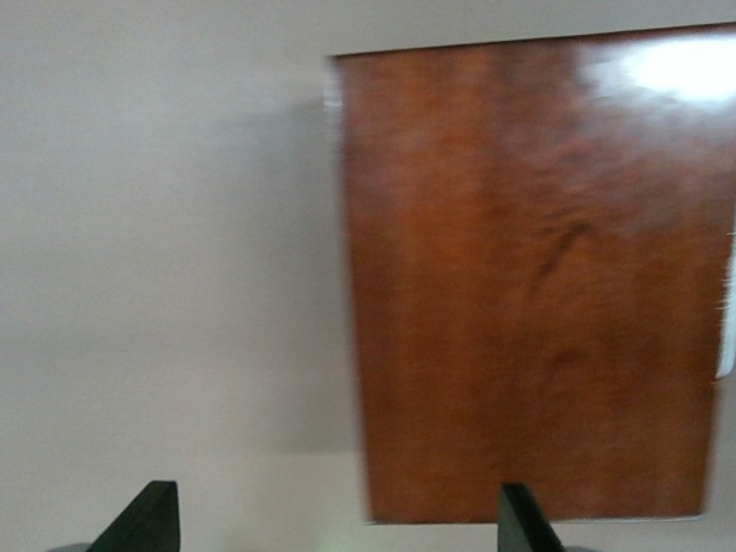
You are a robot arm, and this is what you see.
Question: Which is more close to camera, the box at pixel (535, 273) or the spot at pixel (533, 534)? Answer in a sentence.
Answer: From the camera's viewpoint, the closer of the box at pixel (535, 273) and the spot at pixel (533, 534) is the spot at pixel (533, 534).

Question: Give me the depth of the spot at pixel (698, 115). No need to be exact. Answer in a sentence.
Answer: From the lens, the spot at pixel (698, 115) is about 334 millimetres away.

Question: The spot at pixel (649, 356) is how far from the camera? No need to be exact. Answer in a sentence.
Answer: The distance from the camera to the spot at pixel (649, 356) is 370 millimetres.

Question: Say the depth of the spot at pixel (579, 243). No need to be exact. Answer in a sentence.
Answer: The camera sees the spot at pixel (579, 243) at a depth of 358 millimetres.

Question: The spot at pixel (687, 94) or the spot at pixel (424, 506), which one's closer? Answer in a sentence.
Answer: For the spot at pixel (424, 506) versus the spot at pixel (687, 94), closer to the camera is the spot at pixel (687, 94).

Question: Find the depth of the spot at pixel (496, 318). No need to be exact. Answer in a sentence.
Answer: The image puts the spot at pixel (496, 318) at a depth of 375 millimetres.

Question: What's the distance between the box at pixel (535, 273) and the spot at pixel (579, 243)? No need to be exact. Answer in a sentence.
Answer: Measured point to point, the box at pixel (535, 273) and the spot at pixel (579, 243) are 34 millimetres apart.

